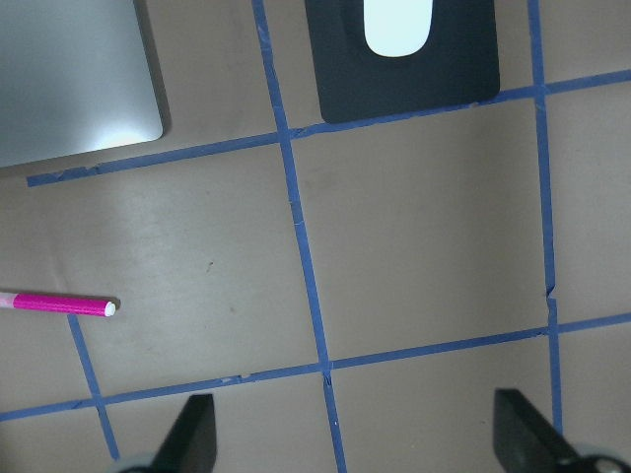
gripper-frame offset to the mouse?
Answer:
right by 5.8 centimeters, up by 21.0 centimeters, forward by 25.9 centimeters
